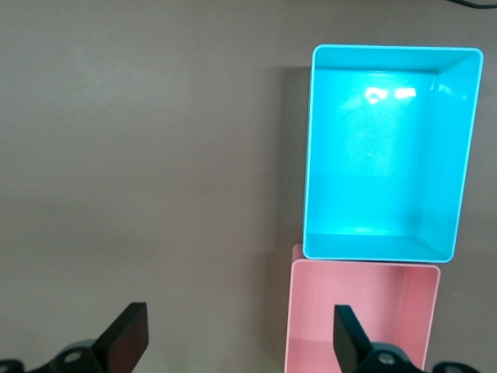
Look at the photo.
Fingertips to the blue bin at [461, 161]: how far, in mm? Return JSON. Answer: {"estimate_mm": 446}
